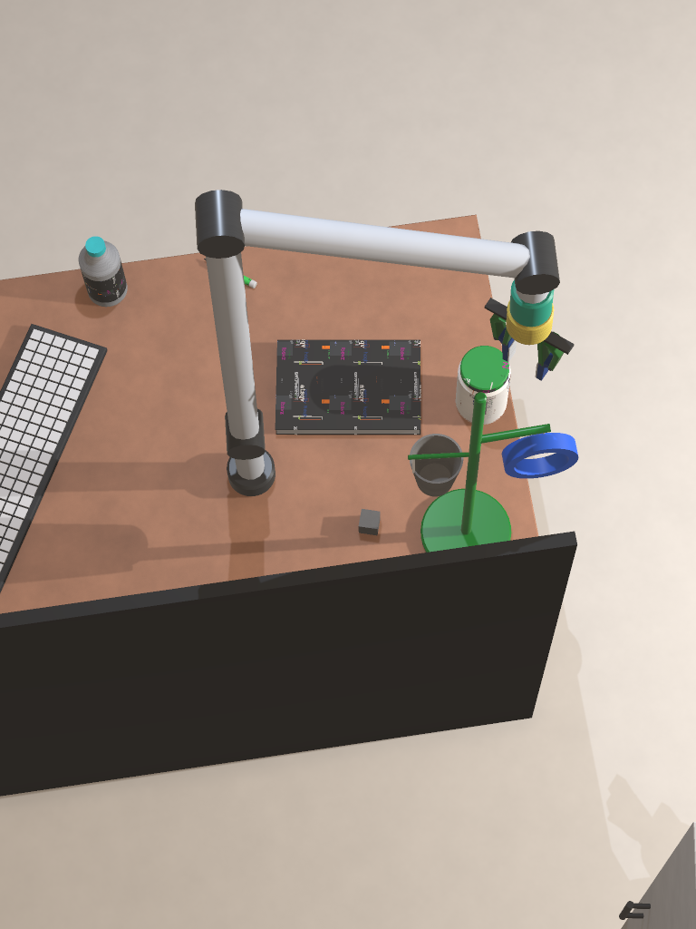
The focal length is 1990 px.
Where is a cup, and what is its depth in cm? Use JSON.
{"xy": [436, 469], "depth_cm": 286.5}
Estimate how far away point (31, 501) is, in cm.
305.6
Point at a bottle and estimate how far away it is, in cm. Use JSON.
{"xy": [102, 272], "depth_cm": 309.9}
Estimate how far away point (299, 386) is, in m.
3.116
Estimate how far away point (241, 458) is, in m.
2.940
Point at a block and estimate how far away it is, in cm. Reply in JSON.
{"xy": [369, 522], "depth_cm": 302.1}
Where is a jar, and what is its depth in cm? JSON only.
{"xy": [485, 378], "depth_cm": 299.4}
